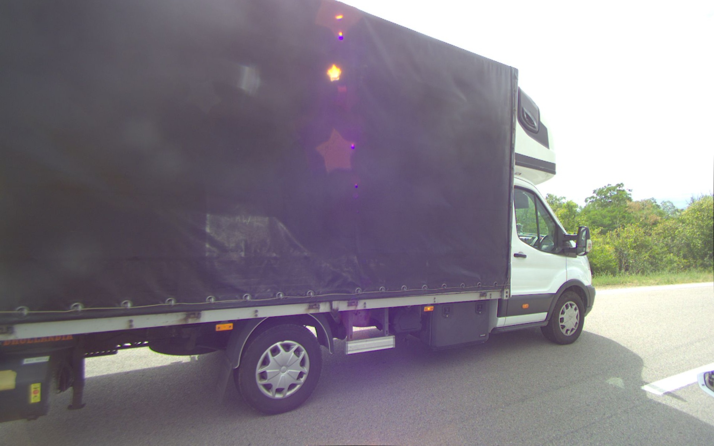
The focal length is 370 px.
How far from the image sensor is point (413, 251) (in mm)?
3320

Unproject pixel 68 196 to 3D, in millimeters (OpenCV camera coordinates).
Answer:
(-1619, -156, 2033)

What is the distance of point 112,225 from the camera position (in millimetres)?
2180

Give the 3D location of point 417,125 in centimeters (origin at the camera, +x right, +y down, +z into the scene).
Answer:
(51, -85, 324)

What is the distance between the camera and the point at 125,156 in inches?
86.3

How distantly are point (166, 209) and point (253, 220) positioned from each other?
0.56 m

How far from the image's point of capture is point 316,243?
283cm

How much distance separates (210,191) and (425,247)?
1.93 metres

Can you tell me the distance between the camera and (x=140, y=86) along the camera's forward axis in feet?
7.28

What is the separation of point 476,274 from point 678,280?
10756 millimetres

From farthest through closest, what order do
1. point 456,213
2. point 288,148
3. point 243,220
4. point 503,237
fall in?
point 503,237 > point 456,213 > point 288,148 > point 243,220

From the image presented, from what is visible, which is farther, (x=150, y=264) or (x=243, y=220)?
(x=243, y=220)

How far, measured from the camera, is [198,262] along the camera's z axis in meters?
2.36

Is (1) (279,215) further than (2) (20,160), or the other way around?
(1) (279,215)

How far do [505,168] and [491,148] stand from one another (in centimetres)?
38

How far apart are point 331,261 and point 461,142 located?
172 cm

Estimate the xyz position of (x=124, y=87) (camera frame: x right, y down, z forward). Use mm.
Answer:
(-1409, -792, 2188)

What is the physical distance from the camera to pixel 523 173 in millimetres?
4452

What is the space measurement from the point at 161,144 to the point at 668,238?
27537 mm

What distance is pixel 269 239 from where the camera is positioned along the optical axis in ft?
8.79

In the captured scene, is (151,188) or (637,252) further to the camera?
(637,252)

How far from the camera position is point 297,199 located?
9.03 ft

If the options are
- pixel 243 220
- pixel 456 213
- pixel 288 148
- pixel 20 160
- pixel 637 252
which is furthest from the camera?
pixel 637 252
